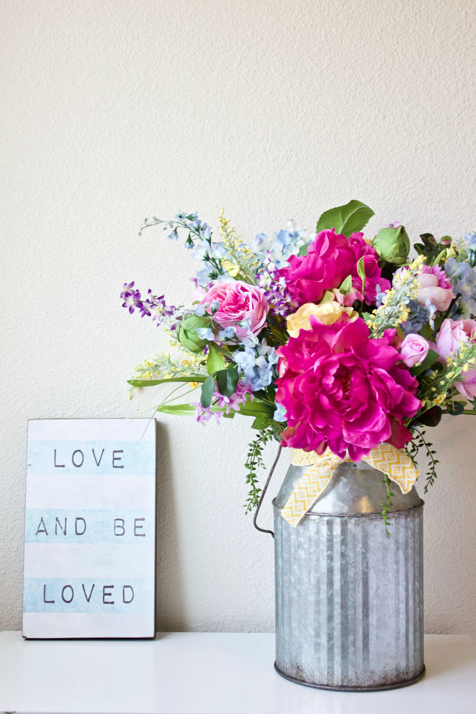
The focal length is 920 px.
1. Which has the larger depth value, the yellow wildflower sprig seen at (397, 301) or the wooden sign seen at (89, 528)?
wooden sign
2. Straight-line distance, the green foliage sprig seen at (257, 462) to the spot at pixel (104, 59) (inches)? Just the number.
22.5
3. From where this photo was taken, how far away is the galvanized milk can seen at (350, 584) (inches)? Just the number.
38.2
